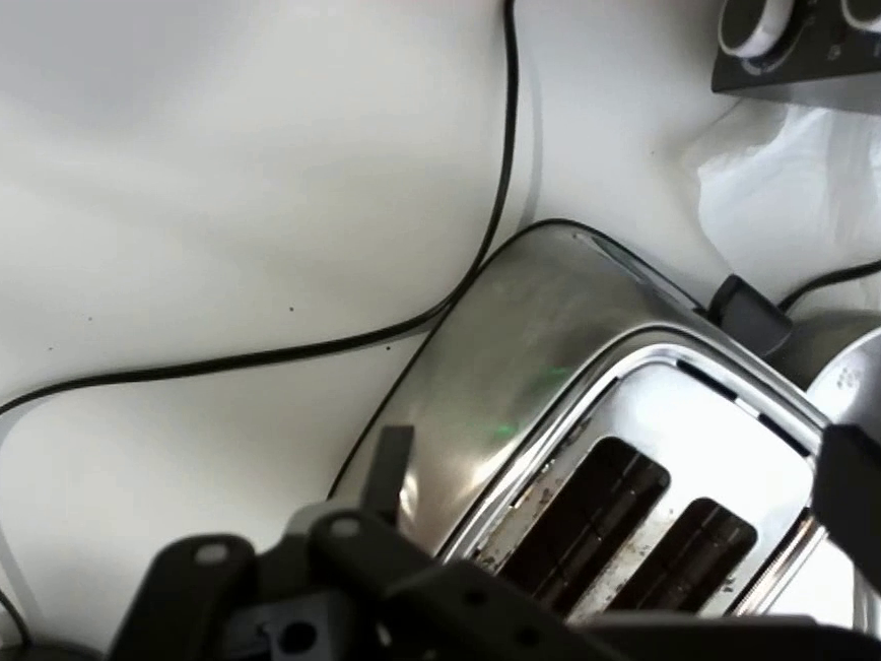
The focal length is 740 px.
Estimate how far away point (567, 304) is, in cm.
30.8
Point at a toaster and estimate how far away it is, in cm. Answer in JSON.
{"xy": [616, 445], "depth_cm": 30.6}
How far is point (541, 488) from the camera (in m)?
0.29
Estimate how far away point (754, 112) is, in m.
0.43
